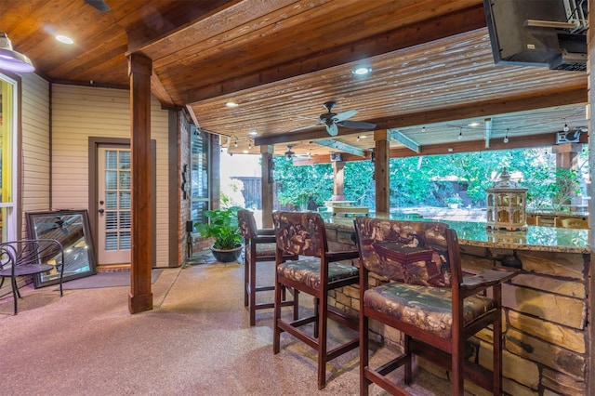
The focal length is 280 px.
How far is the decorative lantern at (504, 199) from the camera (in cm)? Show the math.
Endpoints: (505, 167), (503, 230)
Actual size ≈ 39.7 cm
Size in the image = √((505 - 503)² + (230 - 167)²) = 63 px
Distance from the camera = focal length · actual size / size in the image = 280 · 39.7 / 63 = 176.4 cm
